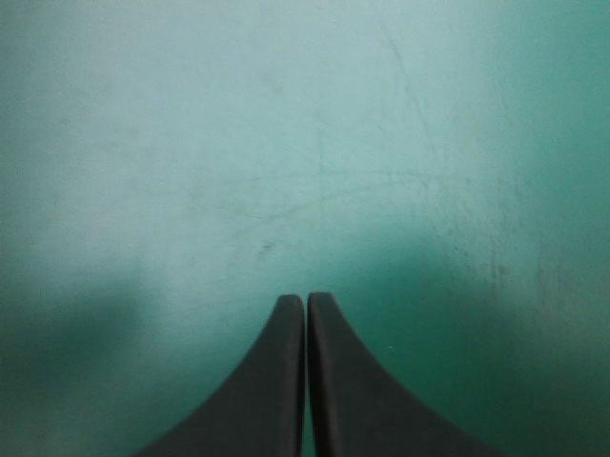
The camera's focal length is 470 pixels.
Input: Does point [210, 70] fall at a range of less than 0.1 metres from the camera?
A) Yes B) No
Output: B
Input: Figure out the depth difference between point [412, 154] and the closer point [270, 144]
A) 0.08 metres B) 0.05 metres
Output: B
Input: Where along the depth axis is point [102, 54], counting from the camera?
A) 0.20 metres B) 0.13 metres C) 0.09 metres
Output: A
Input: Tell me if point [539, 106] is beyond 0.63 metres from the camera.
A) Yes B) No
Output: B
